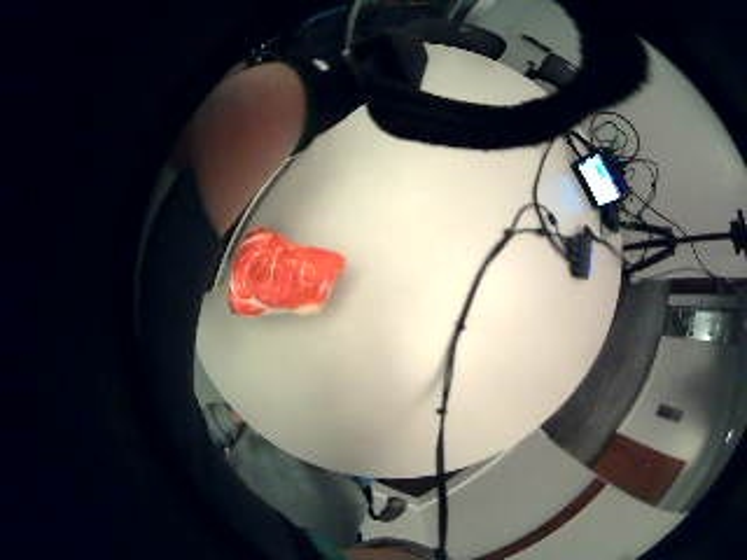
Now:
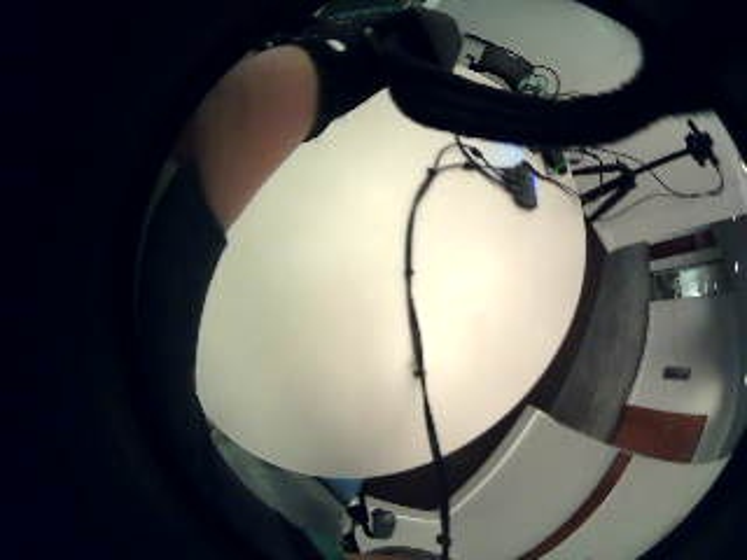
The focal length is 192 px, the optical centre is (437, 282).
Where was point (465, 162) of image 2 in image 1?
[539, 227]
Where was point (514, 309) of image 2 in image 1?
[546, 367]
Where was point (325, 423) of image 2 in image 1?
[383, 441]
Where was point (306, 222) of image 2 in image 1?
[384, 279]
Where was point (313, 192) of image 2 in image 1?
[390, 244]
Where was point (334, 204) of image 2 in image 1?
[414, 264]
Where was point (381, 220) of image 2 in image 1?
[460, 288]
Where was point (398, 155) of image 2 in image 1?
[478, 210]
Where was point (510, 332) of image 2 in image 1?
[538, 384]
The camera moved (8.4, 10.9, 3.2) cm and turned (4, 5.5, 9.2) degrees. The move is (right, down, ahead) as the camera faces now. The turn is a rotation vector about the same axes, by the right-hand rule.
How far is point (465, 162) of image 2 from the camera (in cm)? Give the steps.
In image 1: (539, 227)
Lens distortion: too large to triangulate
Depth ≈ 30.1 cm
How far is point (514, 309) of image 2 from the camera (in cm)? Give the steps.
In image 1: (546, 367)
Lens distortion: too large to triangulate
Depth ≈ 28.0 cm
